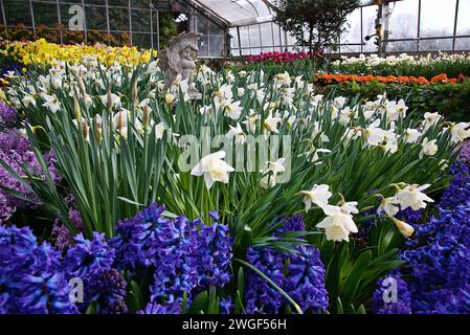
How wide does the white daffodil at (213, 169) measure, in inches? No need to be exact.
approximately 3 inches
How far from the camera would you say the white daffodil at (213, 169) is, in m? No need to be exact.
approximately 1.35 meters
